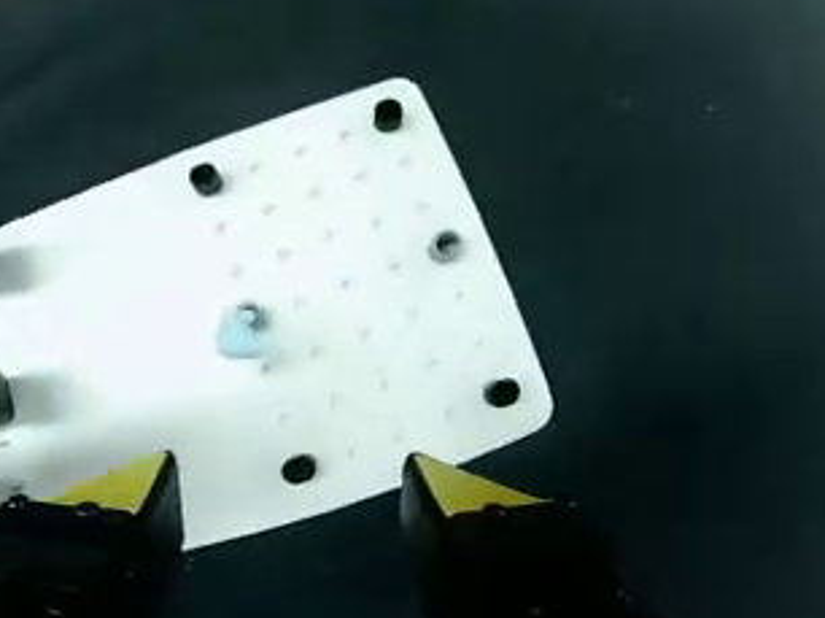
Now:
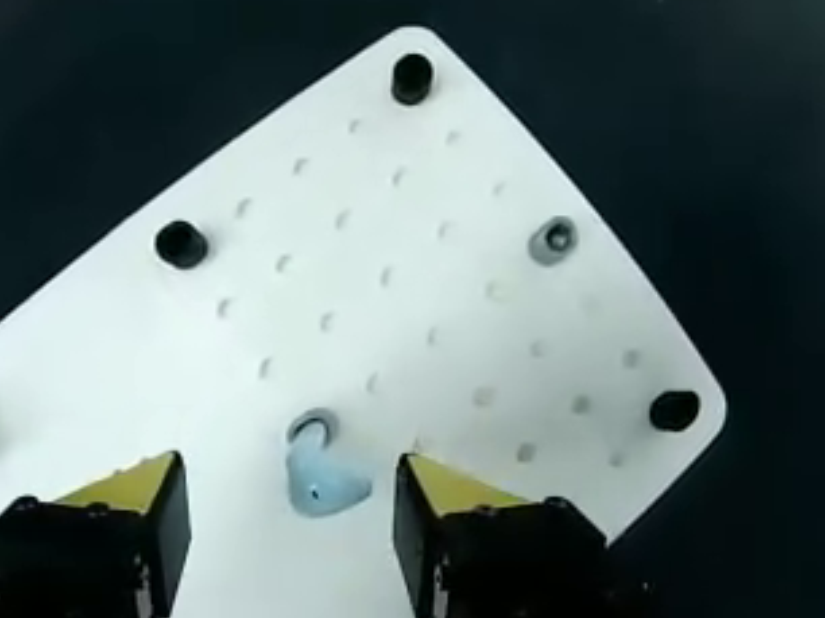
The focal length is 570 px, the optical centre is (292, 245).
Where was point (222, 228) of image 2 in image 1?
[236, 176]
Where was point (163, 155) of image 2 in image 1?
[213, 119]
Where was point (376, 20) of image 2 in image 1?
[386, 67]
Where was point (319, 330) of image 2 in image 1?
[275, 258]
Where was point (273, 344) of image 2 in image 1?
[243, 258]
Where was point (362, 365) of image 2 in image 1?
[295, 289]
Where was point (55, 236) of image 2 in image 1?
[125, 152]
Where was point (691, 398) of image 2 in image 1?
[513, 385]
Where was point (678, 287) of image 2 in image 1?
[542, 314]
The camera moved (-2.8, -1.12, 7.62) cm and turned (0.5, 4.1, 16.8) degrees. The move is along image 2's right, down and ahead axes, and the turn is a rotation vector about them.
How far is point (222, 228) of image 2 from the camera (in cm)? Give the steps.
Match in image 1: (236, 176)
Lens distortion: small
With the camera's turn undone = (236, 176) rotated by (-0.5, -4.1, -16.8) degrees = (178, 206)
Shift in x = 178 - 222 = -44 px
Pixels from centre = 178 - 292 = -114 px
Depth = (focal length · move right - pixels from centre · move ahead) / shift = (570 · (-2.8) - (-114) · 7.62) / (-44) = (-1596 - (-868.68)) / (-44) = -727.32 / (-44) = 16.5 cm
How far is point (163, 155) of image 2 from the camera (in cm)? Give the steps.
Match in image 1: (213, 119)
Lens distortion: small
With the camera's turn undone = (213, 119) rotated by (-0.5, -4.1, -16.8) degrees = (139, 157)
Shift in x = 139 - 163 = -24 px
Pixels from centre = 139 - 292 = -153 px
Depth = (focal length · move right - pixels from centre · move ahead) / shift = (570 · (-2.8) - (-153) · 7.62) / (-24) = (-1596 - (-1165.86)) / (-24) = -430.14 / (-24) = 17.9 cm
